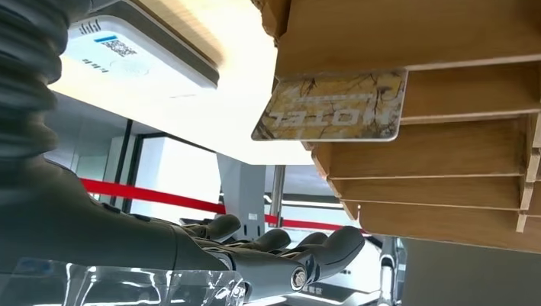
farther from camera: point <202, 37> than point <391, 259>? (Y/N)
N
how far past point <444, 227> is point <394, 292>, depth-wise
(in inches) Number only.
71
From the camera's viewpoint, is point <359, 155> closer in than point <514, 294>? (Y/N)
Y
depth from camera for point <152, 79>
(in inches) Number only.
12
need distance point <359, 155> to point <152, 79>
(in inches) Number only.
8
